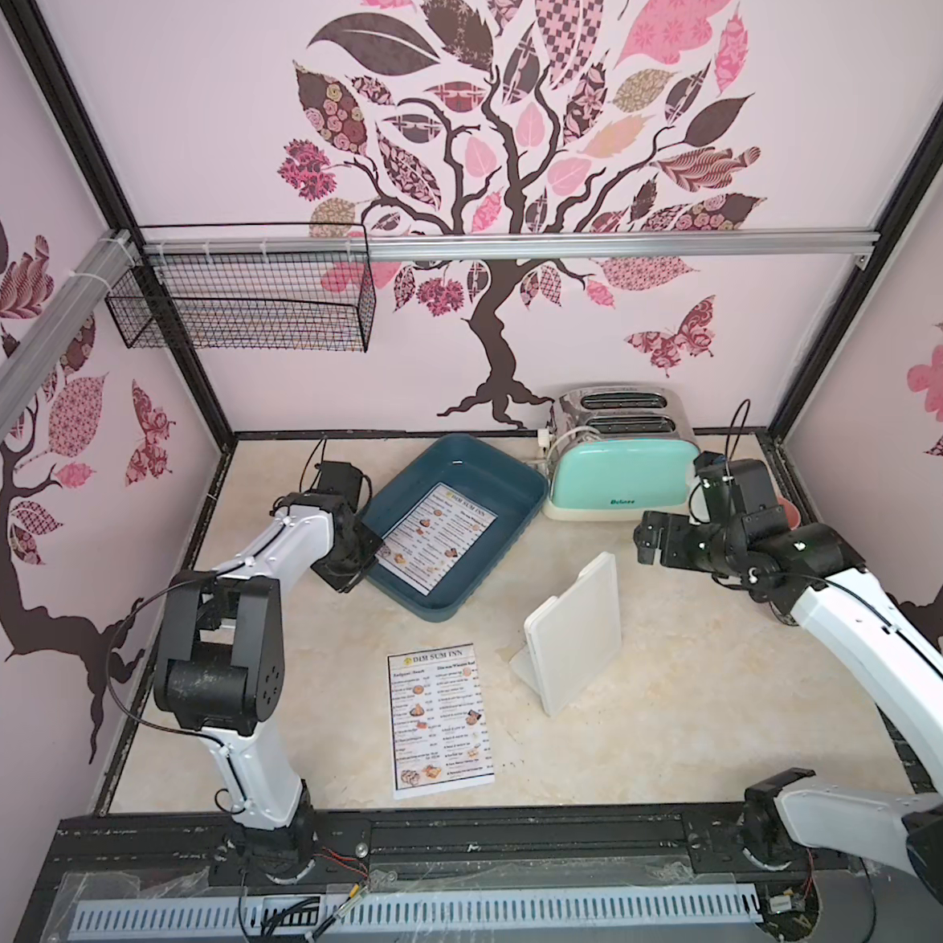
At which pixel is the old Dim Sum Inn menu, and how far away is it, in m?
(438, 712), 0.871 m
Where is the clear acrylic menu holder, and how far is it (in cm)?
(572, 638), 75.5 cm
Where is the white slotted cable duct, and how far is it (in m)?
(745, 901), 0.719 m
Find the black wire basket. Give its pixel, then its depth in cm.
(240, 290), 96.7 cm
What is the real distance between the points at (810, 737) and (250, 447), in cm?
113.5
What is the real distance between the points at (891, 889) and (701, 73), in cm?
108.2
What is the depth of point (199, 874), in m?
0.730
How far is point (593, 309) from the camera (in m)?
1.071
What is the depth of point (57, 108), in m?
0.764
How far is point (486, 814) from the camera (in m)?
0.784
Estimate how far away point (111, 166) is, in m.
0.845
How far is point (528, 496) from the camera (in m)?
1.107
